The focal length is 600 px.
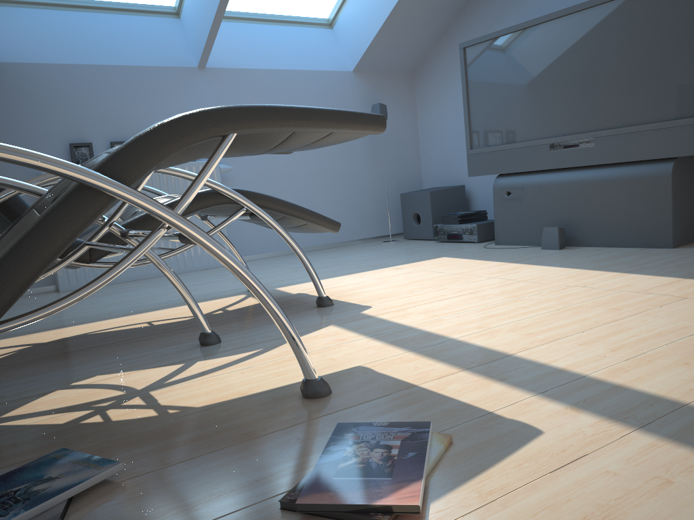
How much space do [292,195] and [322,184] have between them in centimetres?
30

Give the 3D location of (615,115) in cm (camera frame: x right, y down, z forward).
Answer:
(156, -84, 349)

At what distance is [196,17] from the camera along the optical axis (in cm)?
436

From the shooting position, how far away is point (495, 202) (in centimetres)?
421

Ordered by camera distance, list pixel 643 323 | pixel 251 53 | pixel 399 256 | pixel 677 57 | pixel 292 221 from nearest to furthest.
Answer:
pixel 643 323
pixel 292 221
pixel 677 57
pixel 399 256
pixel 251 53

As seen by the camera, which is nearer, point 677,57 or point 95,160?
point 95,160

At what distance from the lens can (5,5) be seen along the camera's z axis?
4037 millimetres

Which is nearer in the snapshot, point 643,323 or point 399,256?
point 643,323

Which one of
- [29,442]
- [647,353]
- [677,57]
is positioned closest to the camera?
[29,442]

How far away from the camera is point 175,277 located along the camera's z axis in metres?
2.04

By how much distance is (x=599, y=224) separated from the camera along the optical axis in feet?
11.8

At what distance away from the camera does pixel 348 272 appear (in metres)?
3.59

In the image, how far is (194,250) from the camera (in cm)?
442

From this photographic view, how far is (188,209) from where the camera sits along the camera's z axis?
7.56 feet

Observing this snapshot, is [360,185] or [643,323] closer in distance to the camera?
[643,323]

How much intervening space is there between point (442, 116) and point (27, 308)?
3.64 metres

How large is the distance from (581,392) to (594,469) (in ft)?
1.19

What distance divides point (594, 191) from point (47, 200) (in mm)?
3036

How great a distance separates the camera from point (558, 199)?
381cm

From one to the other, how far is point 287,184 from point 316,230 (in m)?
2.21

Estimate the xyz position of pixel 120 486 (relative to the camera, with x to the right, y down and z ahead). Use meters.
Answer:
(-0.41, 0.41, 1.09)

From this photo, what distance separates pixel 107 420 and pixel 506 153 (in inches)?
131

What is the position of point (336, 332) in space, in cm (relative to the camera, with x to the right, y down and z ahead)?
(-4, 25, 210)
